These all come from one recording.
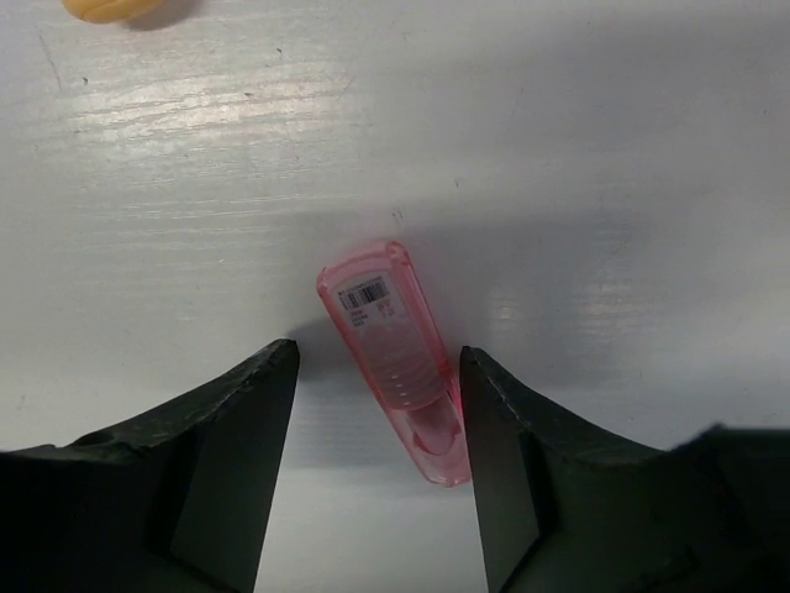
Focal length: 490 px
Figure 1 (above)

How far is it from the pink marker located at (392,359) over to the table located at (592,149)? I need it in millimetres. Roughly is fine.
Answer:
about 79 millimeters
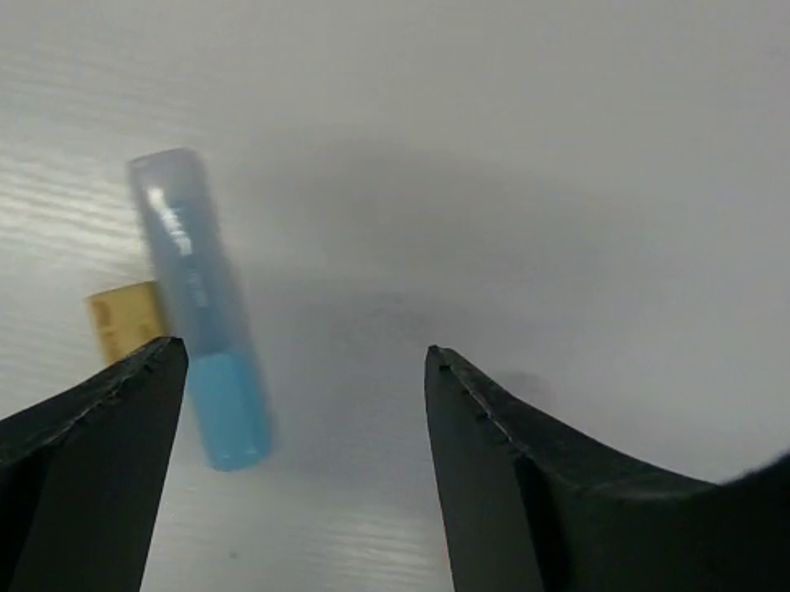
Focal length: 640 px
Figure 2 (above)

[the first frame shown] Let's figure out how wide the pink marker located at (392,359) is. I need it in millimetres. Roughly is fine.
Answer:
about 25 millimeters
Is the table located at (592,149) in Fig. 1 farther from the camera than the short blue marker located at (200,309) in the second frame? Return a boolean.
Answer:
false
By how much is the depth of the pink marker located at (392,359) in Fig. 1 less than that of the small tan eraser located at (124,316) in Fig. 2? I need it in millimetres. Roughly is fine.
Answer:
84 millimeters
